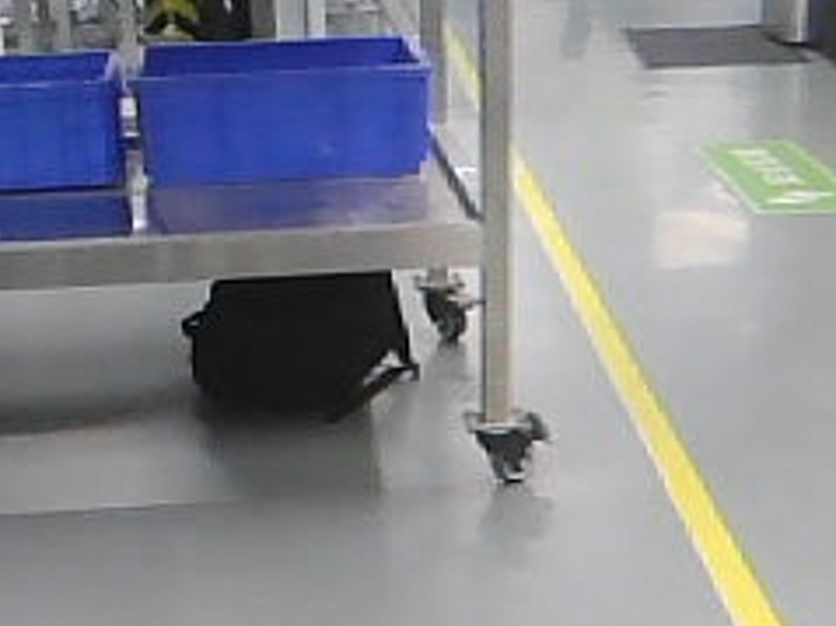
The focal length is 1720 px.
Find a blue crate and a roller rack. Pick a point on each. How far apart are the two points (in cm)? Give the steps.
Blue crate: at (229, 110), depth: about 259.7 cm
Roller rack: at (438, 225), depth: about 230.8 cm
Offset in the image plane: about 37.6 cm
Depth offset = 259.7 - 230.8 = 28.9 cm
Distance = sqrt(offset in the image plane^2 + depth offset^2) = sqrt(37.6^2 + 28.9^2) = 47.4 cm
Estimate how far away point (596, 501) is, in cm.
241.6
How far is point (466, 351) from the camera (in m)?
3.015
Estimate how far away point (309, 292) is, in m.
2.708
